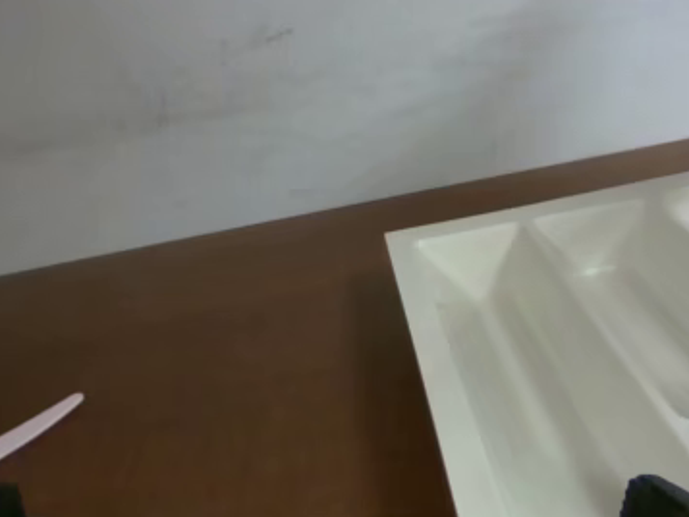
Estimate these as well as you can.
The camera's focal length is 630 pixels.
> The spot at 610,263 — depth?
Roughly 42.8cm.
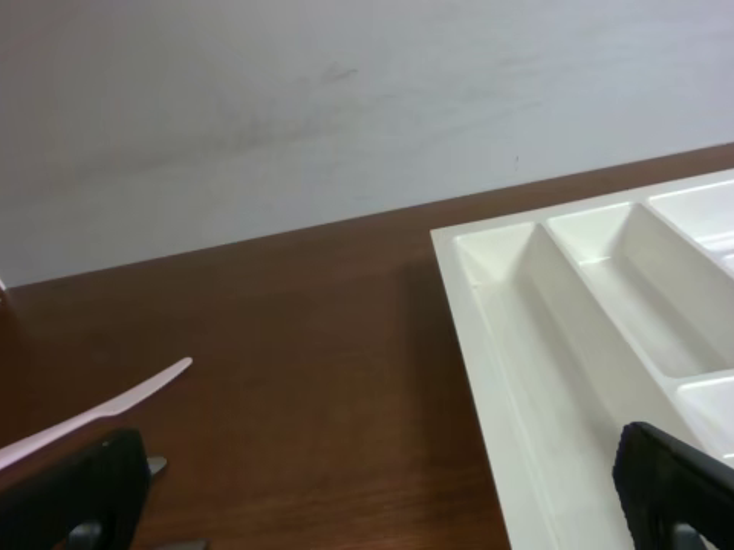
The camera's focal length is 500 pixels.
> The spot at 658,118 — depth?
Roughly 55.7cm.
